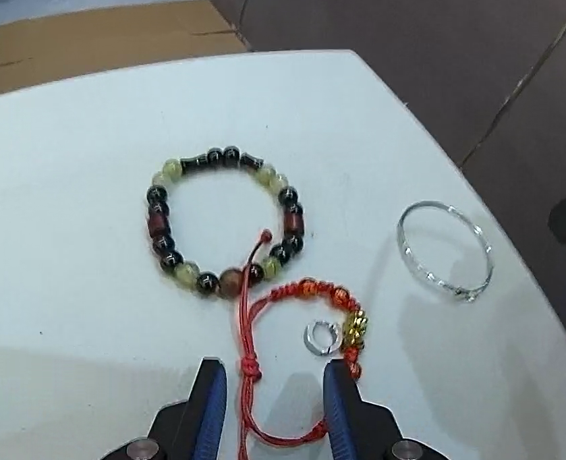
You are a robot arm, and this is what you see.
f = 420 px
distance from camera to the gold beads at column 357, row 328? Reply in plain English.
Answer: 144mm from the camera.
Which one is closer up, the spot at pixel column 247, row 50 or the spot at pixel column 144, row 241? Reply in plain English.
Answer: The spot at pixel column 144, row 241 is nearer.
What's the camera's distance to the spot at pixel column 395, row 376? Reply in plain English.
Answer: That's 140mm.
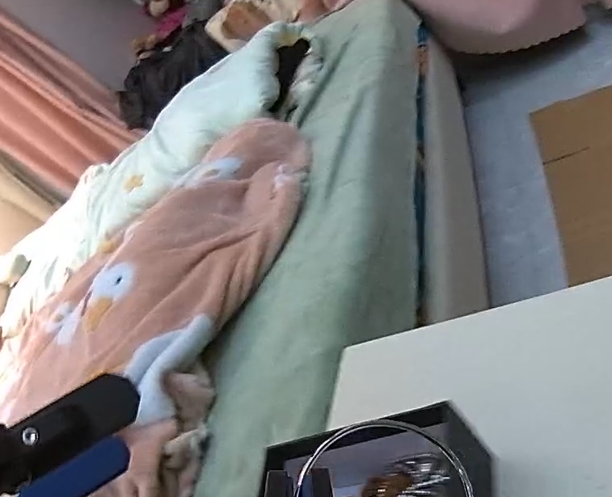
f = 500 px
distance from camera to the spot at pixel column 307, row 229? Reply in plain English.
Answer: 535mm from the camera.
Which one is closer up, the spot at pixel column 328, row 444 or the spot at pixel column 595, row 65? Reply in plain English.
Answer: The spot at pixel column 328, row 444 is nearer.
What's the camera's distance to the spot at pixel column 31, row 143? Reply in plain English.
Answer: That's 2021mm.
